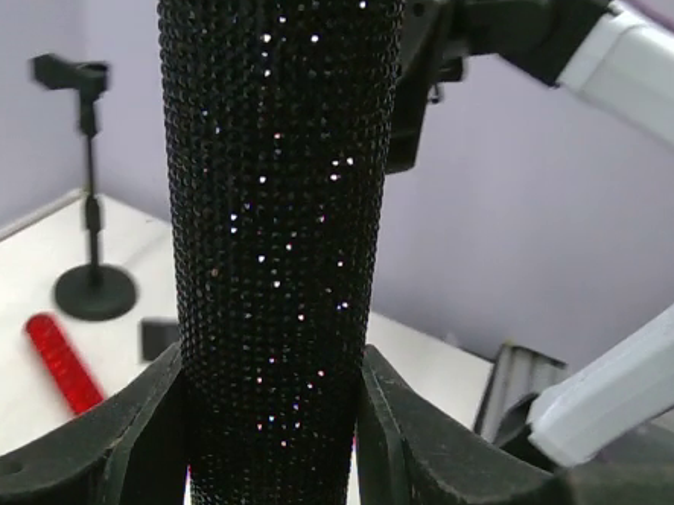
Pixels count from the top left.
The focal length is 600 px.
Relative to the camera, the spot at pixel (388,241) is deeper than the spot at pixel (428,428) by 78.9 centimeters.
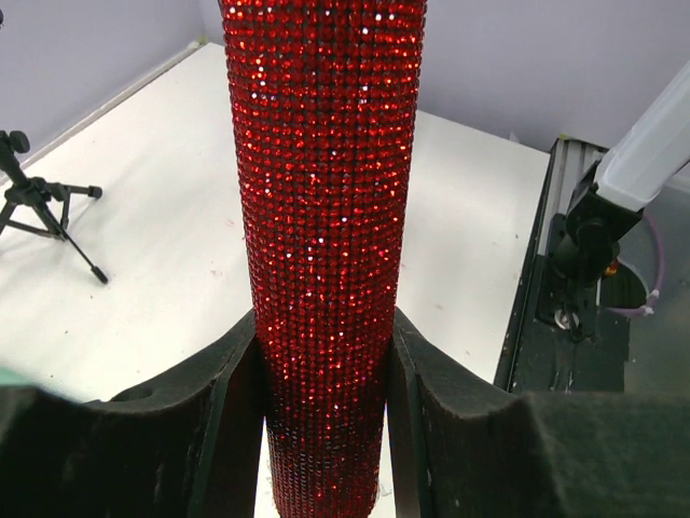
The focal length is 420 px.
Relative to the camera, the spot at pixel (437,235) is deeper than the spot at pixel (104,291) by 9.9 centimeters.
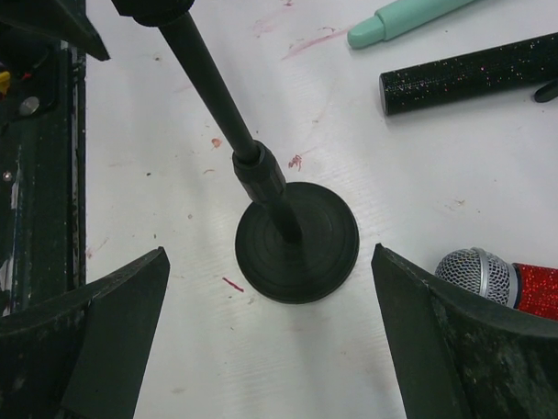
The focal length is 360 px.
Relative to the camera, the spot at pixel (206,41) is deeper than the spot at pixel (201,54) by 32.5 centimeters.
